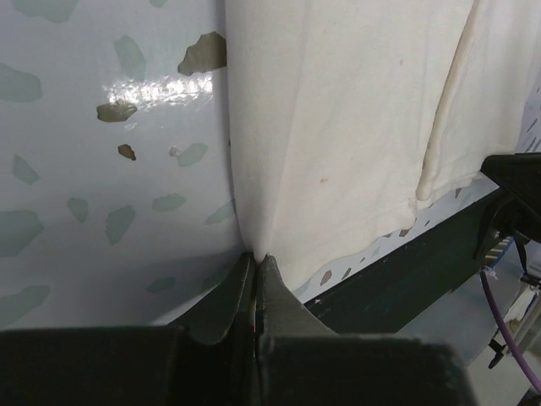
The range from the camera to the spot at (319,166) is 15.1 centimetres.
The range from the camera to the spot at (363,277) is 23.1 centimetres.
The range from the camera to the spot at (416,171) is 20.6 centimetres.
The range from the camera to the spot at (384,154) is 17.7 centimetres.
